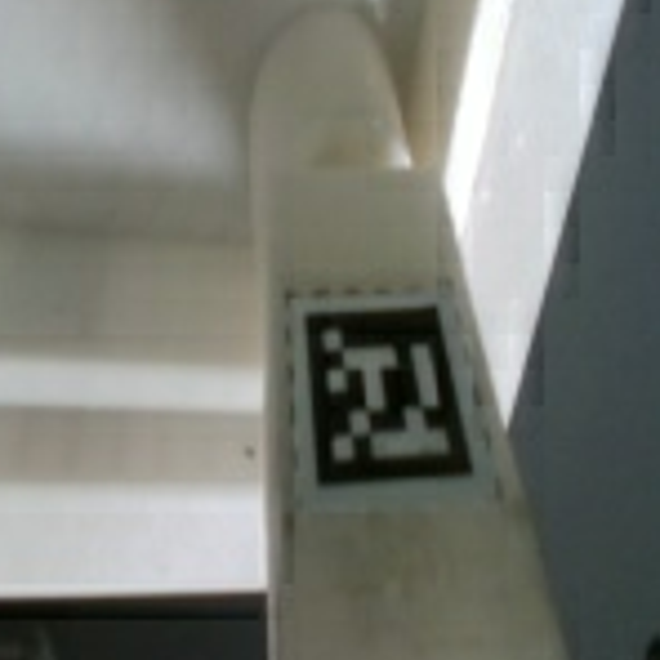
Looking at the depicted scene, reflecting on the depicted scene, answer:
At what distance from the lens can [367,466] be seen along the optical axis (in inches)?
3.55

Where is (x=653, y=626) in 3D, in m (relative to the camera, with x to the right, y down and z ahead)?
(0.116, 0.060, 0.259)

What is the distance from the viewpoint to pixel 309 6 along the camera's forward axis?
147 mm

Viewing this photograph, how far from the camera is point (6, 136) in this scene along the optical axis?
5.76 inches

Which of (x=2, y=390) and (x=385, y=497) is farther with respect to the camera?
(x=2, y=390)

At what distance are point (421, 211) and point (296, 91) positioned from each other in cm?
3.4

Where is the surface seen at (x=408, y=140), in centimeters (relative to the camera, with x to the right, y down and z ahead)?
(1.8, -2.4, 16.1)

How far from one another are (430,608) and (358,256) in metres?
0.039

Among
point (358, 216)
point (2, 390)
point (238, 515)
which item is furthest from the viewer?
point (238, 515)

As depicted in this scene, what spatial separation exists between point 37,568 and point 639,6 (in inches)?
6.12

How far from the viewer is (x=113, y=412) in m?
0.148

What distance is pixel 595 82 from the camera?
134 millimetres

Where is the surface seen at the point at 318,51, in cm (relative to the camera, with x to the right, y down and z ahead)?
(-0.2, -3.1, 14.1)

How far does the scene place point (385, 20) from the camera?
0.494 ft

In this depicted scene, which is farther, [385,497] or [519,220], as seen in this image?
[519,220]

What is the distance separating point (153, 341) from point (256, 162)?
0.099ft

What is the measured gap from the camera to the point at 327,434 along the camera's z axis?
0.092m

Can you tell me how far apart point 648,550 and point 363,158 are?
16.4cm

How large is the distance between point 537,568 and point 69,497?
107mm

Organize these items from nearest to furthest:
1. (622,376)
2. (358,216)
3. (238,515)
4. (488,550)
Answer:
(488,550)
(358,216)
(238,515)
(622,376)

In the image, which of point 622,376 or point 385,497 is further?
point 622,376

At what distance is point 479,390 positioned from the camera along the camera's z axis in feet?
0.320

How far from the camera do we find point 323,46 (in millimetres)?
141
